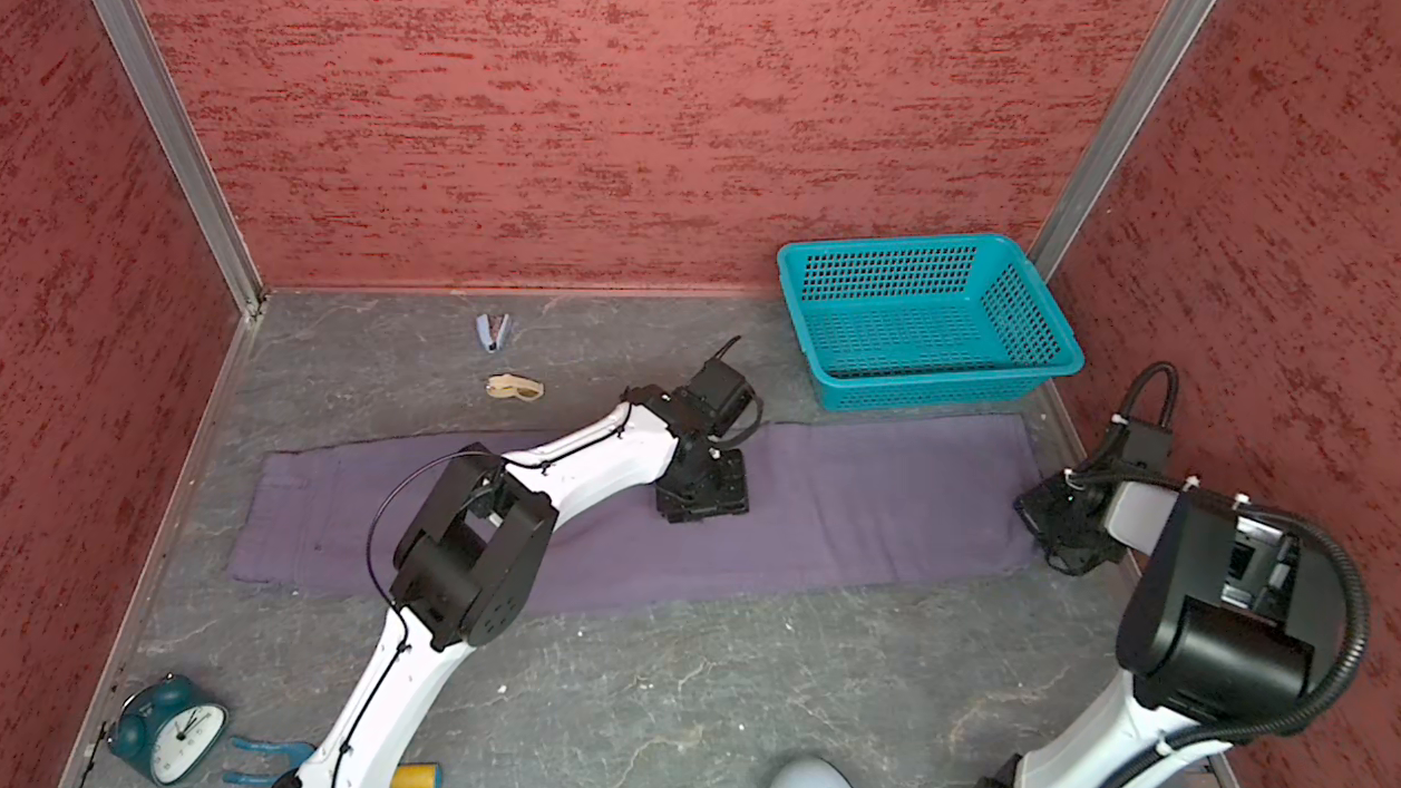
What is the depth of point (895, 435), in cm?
107.7
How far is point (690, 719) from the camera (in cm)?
84.6
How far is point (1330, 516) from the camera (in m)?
0.75
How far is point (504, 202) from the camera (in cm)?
113.1
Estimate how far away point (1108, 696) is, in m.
0.57
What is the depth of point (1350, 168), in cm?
73.2
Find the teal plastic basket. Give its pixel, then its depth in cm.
(925, 317), 121.4 cm
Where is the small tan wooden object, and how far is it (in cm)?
(505, 385), 110.4 cm
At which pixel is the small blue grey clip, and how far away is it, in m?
(489, 328), 1.171 m
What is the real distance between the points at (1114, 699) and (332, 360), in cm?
98.6
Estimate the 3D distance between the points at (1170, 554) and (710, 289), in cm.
81.9
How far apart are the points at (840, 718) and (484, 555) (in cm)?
48.7
